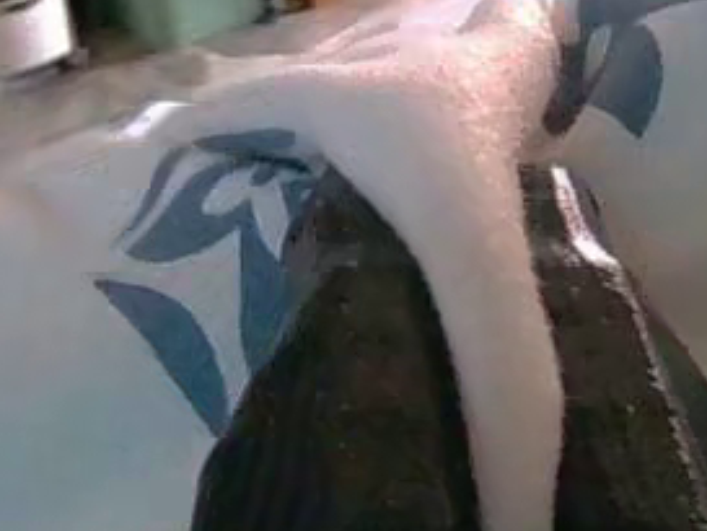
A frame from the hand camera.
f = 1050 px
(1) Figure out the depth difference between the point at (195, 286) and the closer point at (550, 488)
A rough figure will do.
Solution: About 49 mm.
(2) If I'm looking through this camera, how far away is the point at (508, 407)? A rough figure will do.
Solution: About 64 mm.
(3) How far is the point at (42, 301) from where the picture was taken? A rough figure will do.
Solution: About 121 mm.
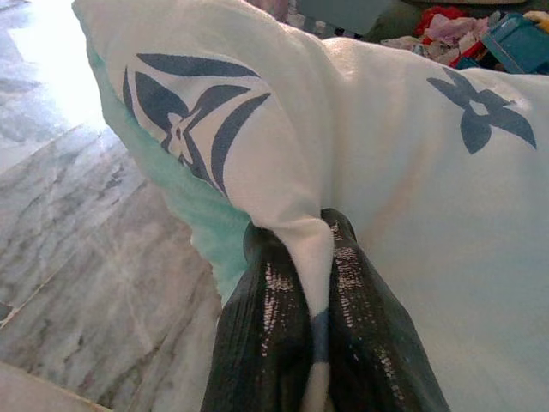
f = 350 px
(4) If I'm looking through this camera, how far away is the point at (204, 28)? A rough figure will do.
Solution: About 112 mm.
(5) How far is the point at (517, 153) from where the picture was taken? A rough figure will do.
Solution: About 125 mm.
